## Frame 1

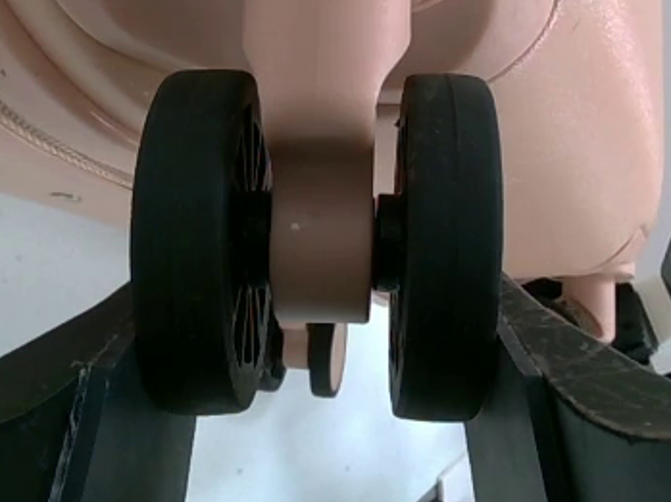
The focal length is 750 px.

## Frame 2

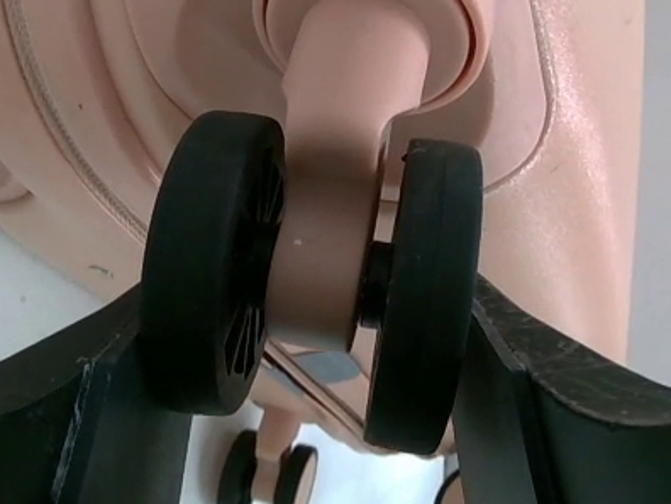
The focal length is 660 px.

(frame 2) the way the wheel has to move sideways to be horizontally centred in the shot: right.
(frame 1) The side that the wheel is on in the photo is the left.
